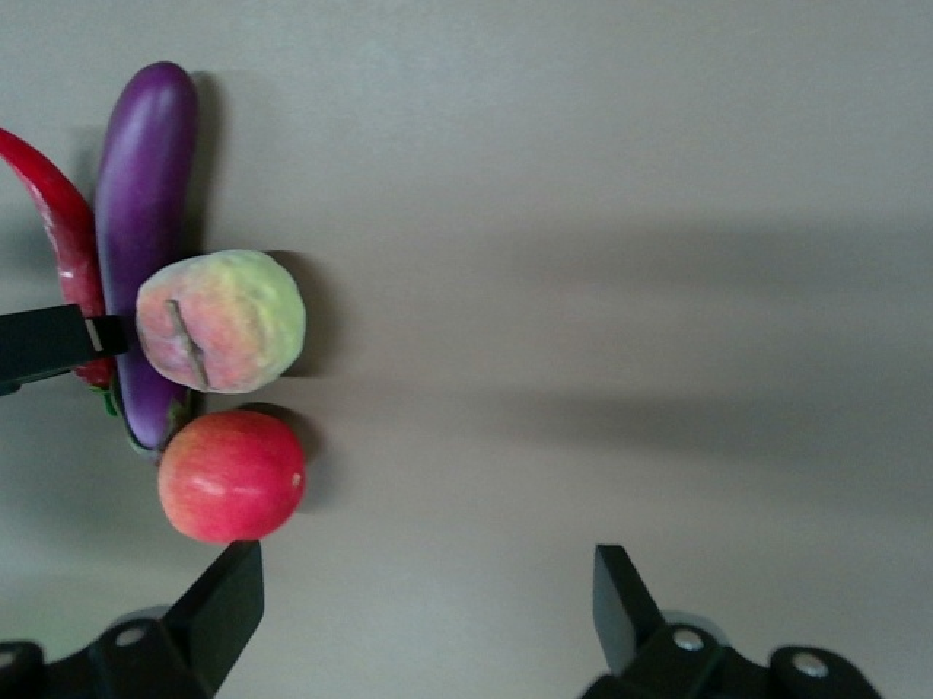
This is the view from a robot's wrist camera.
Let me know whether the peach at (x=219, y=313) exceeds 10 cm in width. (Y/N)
N.
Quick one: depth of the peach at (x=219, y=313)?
Approx. 0.259 m.
